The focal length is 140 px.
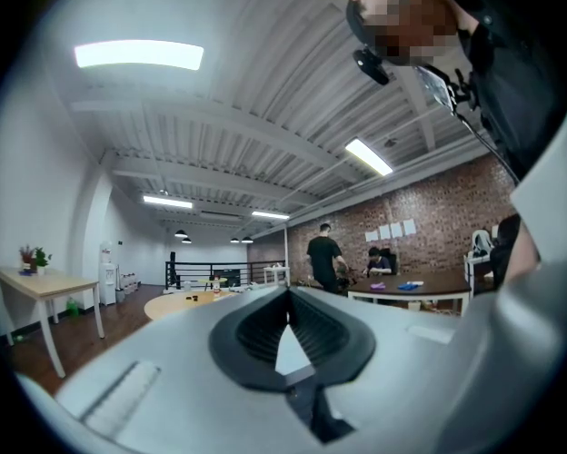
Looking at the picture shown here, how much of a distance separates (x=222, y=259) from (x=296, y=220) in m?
3.163

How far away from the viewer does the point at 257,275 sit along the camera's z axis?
5.162 meters

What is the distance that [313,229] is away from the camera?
4.437 m

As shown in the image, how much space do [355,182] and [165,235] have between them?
6245mm

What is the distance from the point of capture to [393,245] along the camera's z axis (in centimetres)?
244.2

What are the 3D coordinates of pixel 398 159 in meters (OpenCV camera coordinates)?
(2.509, -1.454, 2.273)

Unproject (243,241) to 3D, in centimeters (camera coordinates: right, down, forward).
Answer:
(-151.0, 56.5, 501.8)

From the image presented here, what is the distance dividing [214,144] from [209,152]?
0.224 metres

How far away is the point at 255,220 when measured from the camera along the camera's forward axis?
515.6 centimetres

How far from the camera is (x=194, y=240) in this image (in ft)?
14.992

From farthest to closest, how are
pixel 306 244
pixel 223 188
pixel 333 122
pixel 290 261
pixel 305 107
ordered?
pixel 290 261
pixel 306 244
pixel 223 188
pixel 333 122
pixel 305 107

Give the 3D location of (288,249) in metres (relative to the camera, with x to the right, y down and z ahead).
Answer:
(0.200, 0.898, 5.492)

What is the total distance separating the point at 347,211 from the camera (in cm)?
346.8

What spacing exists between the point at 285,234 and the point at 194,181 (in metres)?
3.789

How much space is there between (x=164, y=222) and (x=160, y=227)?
21.2cm

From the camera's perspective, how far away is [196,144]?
184.2 centimetres

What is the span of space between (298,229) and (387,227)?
9.920 feet

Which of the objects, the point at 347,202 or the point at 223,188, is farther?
the point at 347,202

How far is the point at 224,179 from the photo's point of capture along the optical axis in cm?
268.2

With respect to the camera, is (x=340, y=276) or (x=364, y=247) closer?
(x=364, y=247)

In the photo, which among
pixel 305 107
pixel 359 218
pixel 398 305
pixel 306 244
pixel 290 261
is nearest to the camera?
pixel 305 107

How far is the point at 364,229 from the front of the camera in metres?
3.041

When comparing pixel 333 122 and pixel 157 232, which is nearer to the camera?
pixel 333 122
